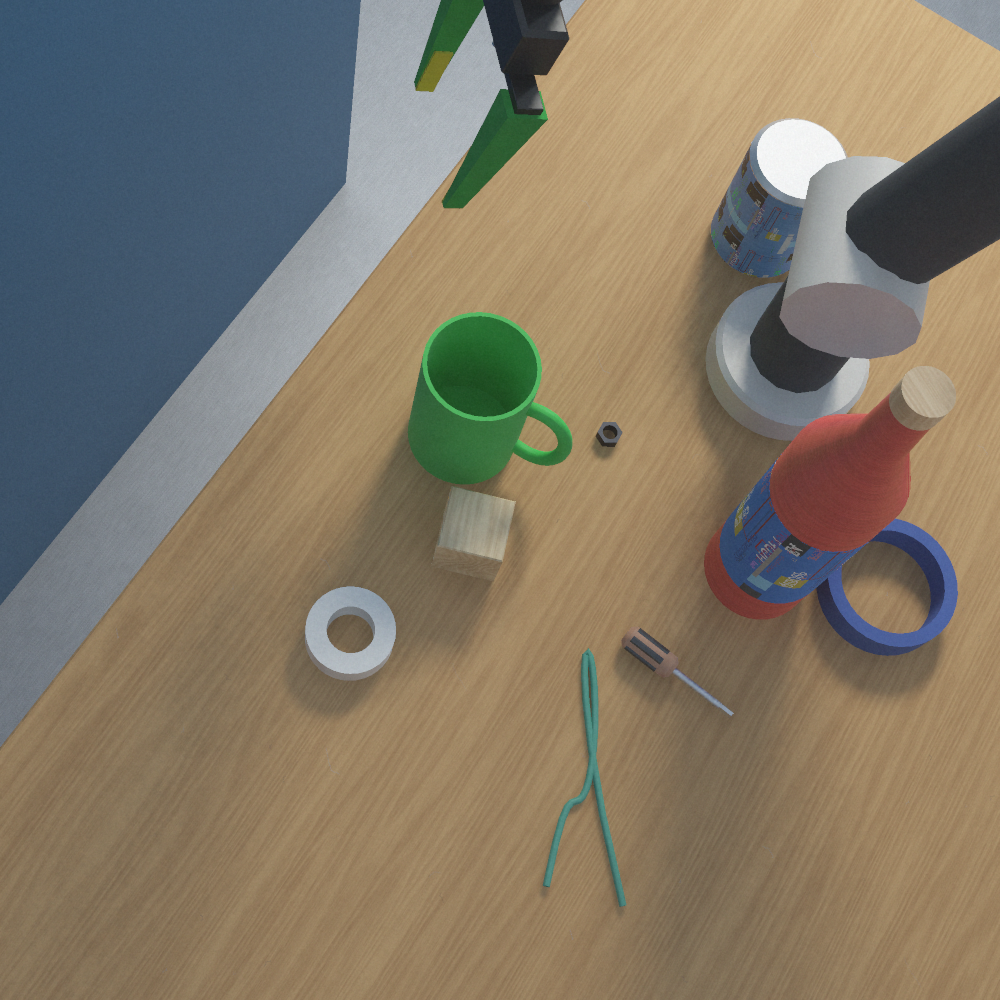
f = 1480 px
From the lens, the mug @ [481, 384] is about 1062 mm away.
Between the can @ [771, 196] and the spot at pixel [875, 28], the object deeper in the scene is the spot at pixel [875, 28].
In this photo, of the screwdriver @ [663, 662] and the spot at pixel [49, 51], the one closer to the camera is the screwdriver @ [663, 662].
The Euclidean distance from the screwdriver @ [663, 662] to the nut @ [612, 428] measures 179 mm.
The depth of the spot at pixel [396, 43] exceeds that of the spot at pixel [810, 369] by 1122 mm.
The nut @ [612, 428] has a depth from the camera of 1073 mm.
